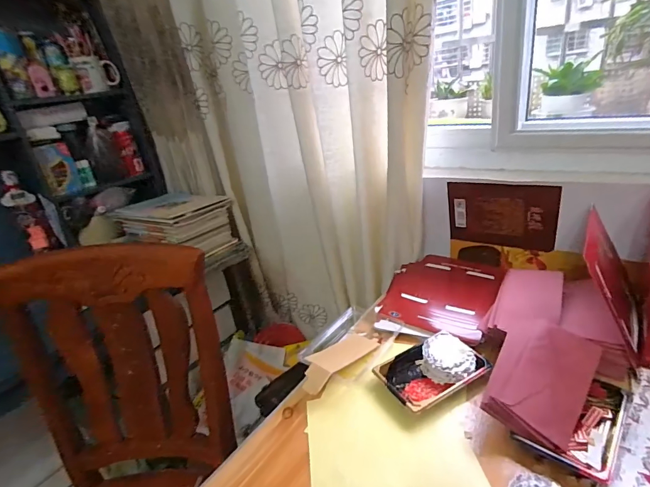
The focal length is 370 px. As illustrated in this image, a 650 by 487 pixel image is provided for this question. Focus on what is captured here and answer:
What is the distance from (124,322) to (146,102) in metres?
0.706

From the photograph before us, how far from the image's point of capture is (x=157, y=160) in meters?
1.365

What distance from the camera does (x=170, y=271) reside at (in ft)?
2.600

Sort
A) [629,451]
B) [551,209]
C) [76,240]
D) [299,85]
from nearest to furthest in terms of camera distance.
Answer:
1. [629,451]
2. [551,209]
3. [299,85]
4. [76,240]

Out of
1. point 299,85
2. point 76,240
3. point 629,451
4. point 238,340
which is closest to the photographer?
point 629,451

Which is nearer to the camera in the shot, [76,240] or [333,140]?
[333,140]

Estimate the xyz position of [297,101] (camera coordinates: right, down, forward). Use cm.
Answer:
(-6.3, -35.2, 92.7)

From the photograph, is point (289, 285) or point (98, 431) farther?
point (289, 285)

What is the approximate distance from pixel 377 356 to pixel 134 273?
518 millimetres

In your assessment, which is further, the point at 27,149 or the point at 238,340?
the point at 238,340

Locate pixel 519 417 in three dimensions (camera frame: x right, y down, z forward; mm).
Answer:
(252, 225, 462)

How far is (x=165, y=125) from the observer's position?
1.208 m

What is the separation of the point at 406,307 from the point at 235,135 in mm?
752

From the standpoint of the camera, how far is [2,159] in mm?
1105

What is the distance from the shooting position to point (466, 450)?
0.481 m

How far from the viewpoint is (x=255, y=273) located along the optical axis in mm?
1347

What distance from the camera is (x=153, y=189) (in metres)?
1.351

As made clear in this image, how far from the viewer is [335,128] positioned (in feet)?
3.003

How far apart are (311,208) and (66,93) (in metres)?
0.784

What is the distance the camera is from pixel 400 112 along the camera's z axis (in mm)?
769

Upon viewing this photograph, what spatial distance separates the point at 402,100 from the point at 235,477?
71.2 centimetres

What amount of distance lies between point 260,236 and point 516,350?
0.963m

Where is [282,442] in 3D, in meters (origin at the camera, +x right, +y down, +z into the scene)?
(-0.058, 0.286, 0.541)
